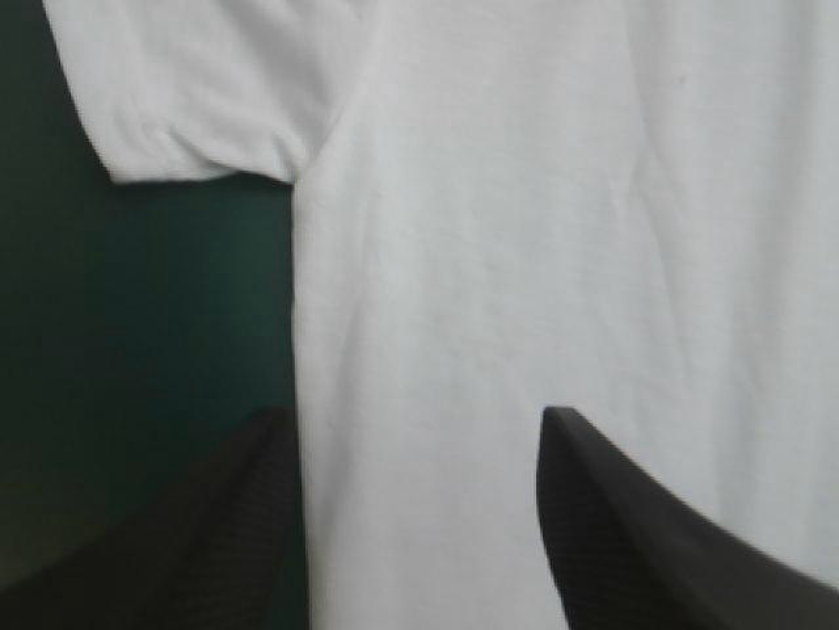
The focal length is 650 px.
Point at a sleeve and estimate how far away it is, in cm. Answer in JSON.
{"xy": [190, 88], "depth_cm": 21.4}
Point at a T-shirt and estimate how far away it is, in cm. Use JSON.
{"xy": [566, 202], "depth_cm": 23.0}
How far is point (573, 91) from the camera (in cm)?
24.2
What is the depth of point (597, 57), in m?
0.248
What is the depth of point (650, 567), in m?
0.070
